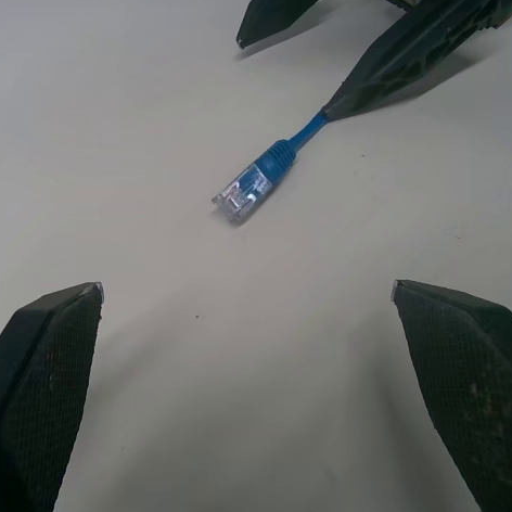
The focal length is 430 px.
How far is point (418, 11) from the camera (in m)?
0.157
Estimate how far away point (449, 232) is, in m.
0.142
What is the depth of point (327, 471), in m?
0.105
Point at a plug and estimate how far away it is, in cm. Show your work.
Position in the image: (244, 191)
Edges: (247, 168), (269, 192)
Apparent size = sqrt((269 - 247)^2 + (192 - 168)^2) = 33 px
Real size ≈ 1.2 cm
Distance from the camera = focal length * real size / apparent size = 430 * 1.2 / 33 = 15.6 cm
